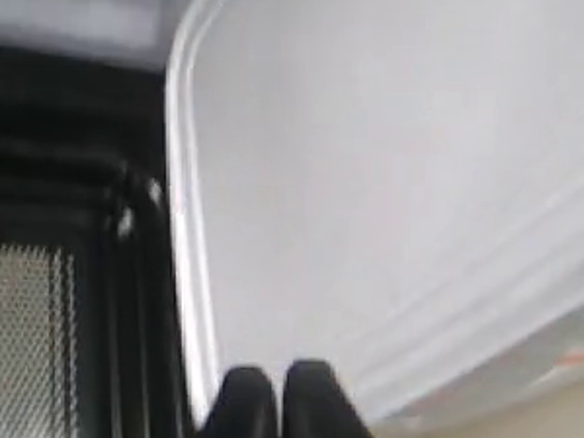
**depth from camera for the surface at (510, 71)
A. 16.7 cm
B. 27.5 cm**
A.

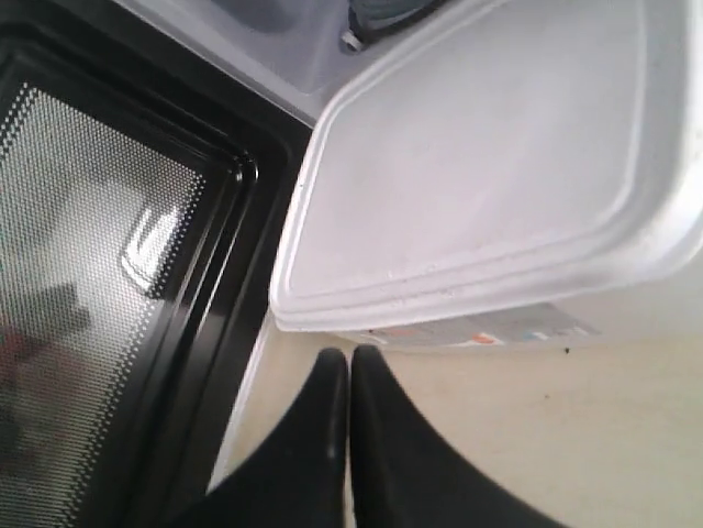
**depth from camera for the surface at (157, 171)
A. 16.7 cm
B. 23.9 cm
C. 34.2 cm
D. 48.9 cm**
C.

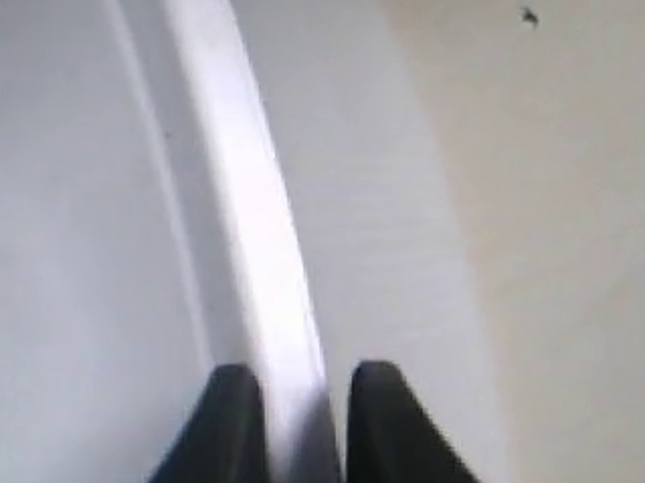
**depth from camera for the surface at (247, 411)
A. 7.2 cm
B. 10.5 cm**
B.

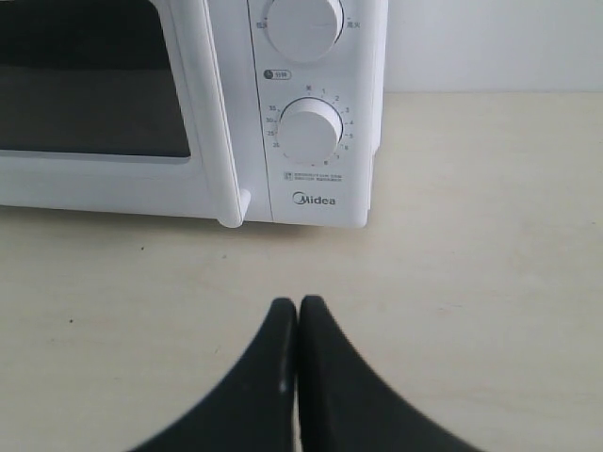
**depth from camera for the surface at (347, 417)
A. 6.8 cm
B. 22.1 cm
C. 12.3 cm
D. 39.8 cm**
A.

